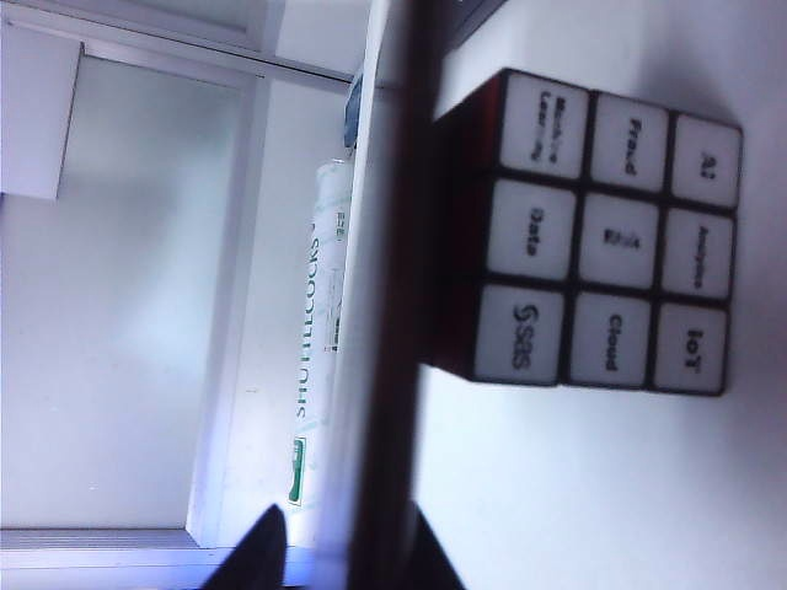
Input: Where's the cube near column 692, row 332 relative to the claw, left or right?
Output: Right
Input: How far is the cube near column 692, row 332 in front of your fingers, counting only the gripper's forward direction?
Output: 31 mm
